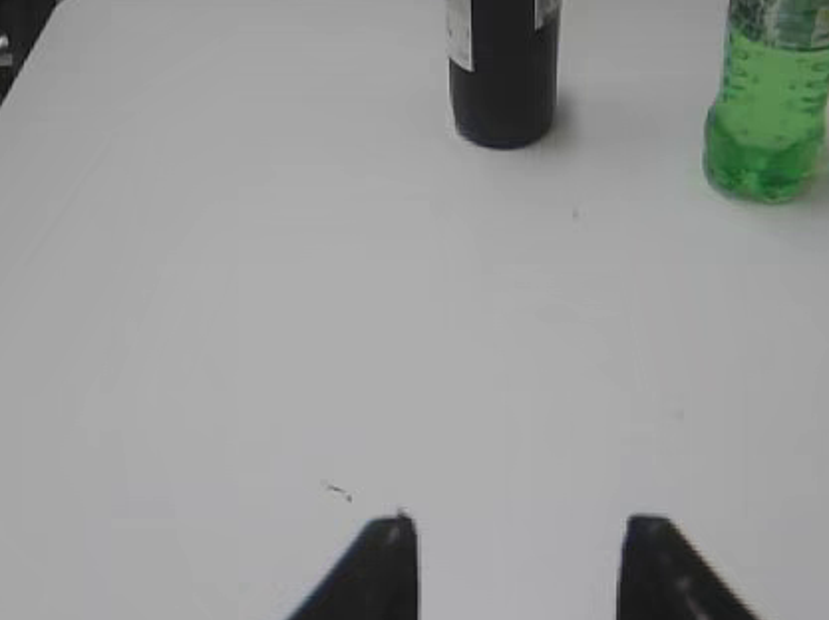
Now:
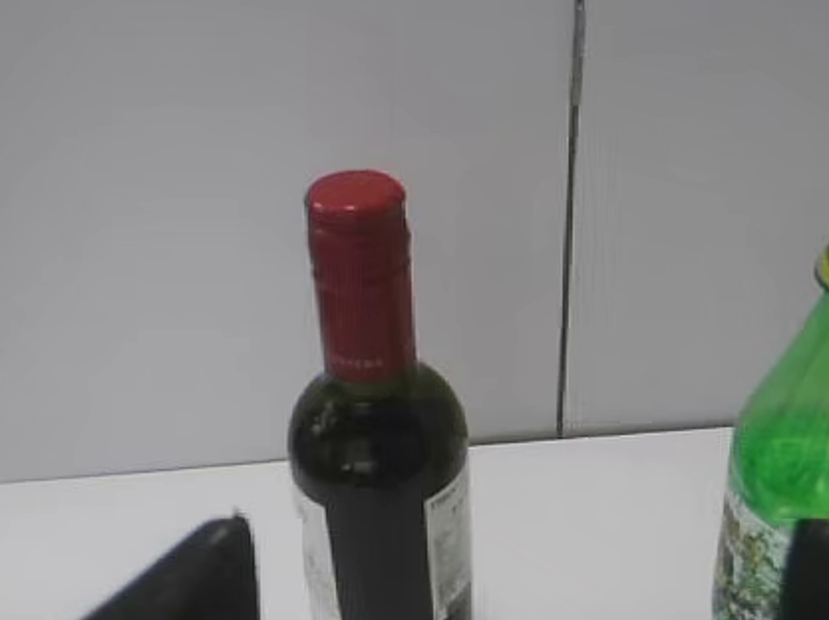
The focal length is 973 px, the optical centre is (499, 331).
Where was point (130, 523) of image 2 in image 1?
[298, 4]
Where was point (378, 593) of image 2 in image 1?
[498, 0]
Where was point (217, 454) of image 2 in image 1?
out of view
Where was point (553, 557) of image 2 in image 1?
[615, 49]
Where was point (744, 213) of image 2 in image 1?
out of view
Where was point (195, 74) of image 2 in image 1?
out of view
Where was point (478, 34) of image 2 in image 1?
out of view
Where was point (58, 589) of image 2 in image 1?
[253, 37]
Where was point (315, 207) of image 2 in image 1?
out of view
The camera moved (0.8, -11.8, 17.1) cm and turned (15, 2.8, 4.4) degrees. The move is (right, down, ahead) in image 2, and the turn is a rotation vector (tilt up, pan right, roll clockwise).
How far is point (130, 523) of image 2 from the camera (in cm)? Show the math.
Match in image 1: (298, 4)
Lens distortion: small
Corrected for the turn = (298, 4) rotated by (-15, -2.8, -4.4) degrees = (245, 285)
Parallax in y = 285 - 523 = -238 px
Pixels from centre = 285 - 331 = -46 px
Depth = (focal length * move down - pixels from centre * move ahead) / parallax = (973 * (-11.8) - (-46) * 17.1) / (-238) = (-11481.4 - (-786.6)) / (-238) = -10694.8 / (-238) = 44.9 cm
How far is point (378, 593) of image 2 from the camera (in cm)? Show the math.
Match in image 1: (498, 0)
Lens distortion: small
Corrected for the turn = (498, 0) rotated by (-15, -2.8, -4.4) degrees = (437, 269)
Parallax in y = 269 - 593 = -324 px
Pixels from centre = 269 - 331 = -62 px
Depth = (focal length * move down - pixels from centre * move ahead) / parallax = (973 * (-11.8) - (-62) * 17.1) / (-324) = (-11481.4 - (-1060.2)) / (-324) = -10421.2 / (-324) = 32.2 cm
